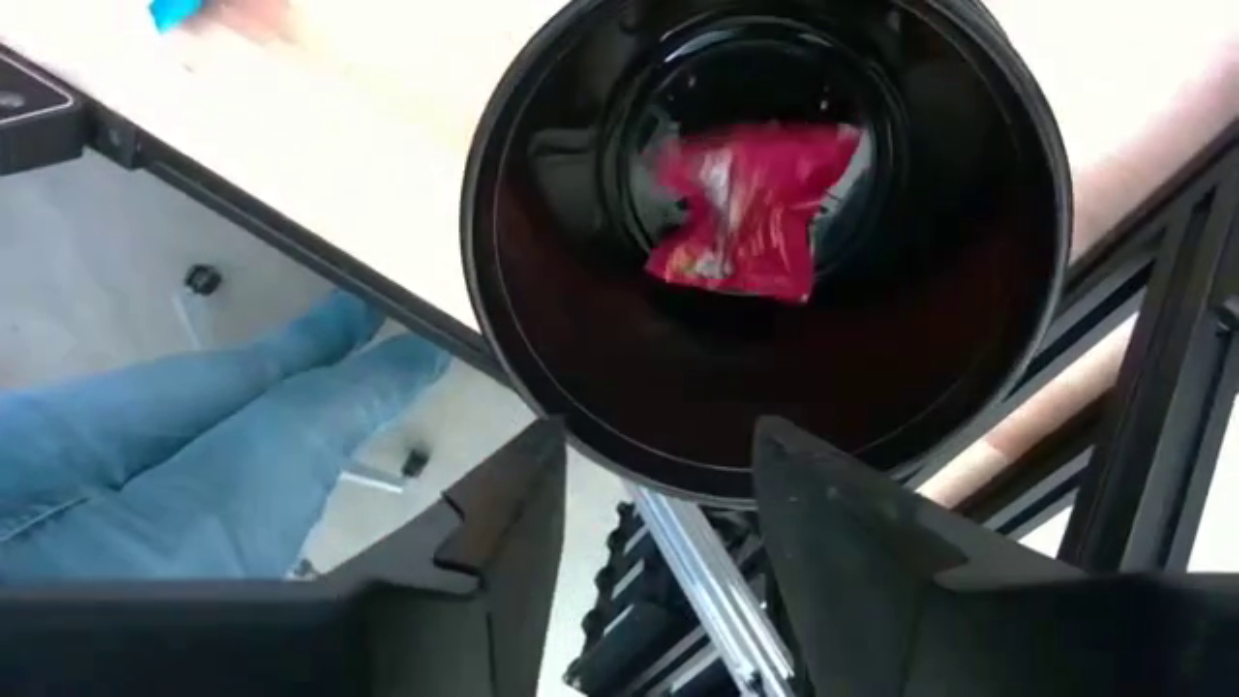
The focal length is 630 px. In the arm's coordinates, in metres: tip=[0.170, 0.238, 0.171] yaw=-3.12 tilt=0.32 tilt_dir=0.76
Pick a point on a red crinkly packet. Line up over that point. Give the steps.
Red crinkly packet: pixel (746, 210)
Spot straight below the gripper: (745, 172)
Offset right in the picture ≈ 0.003 m
Offset up in the picture ≈ -0.013 m
Picture right, in the arm's axes = (cos(yaw), sin(yaw)) = (cos(-3.12), sin(-3.12)) = (-1.000, -0.022)
Picture up, in the arm's axes = (-sin(yaw), cos(yaw)) = (0.022, -1.000)
Move = offset right × picture right + offset up × picture up = 0.003 × (-1.000, -0.022) + (-0.013) × (0.022, -1.000) = (-0.003, 0.013) m
New position = tip + move = (0.170, 0.238) + (-0.003, 0.013) = (0.167, 0.251) m
Length of the move = √((-0.003)² + 0.013²) = 0.013 m
Lined up already (within 0.02 m)? 0.013 < 0.02, so yes
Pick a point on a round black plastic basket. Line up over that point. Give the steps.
Round black plastic basket: pixel (1007, 308)
Spot straight below the gripper: (745, 172)
Offset right in the picture ≈ 0.072 m
Offset up in the picture ≈ -0.002 m
Picture right, in the arm's axes = (cos(yaw), sin(yaw)) = (cos(-3.12), sin(-3.12)) = (-1.000, -0.022)
Picture up, in the arm's axes = (-sin(yaw), cos(yaw)) = (0.022, -1.000)
Move = offset right × picture right + offset up × picture up = 0.072 × (-1.000, -0.022) + (-0.002) × (0.022, -1.000) = (-0.072, 0.000) m
New position = tip + move = (0.170, 0.238) + (-0.072, 0.000) = (0.098, 0.238) m
Length of the move = √((-0.072)² + 0.000²) = 0.072 m
Lined up already (within 0.02 m)? 0.072 ≥ 0.02, so no
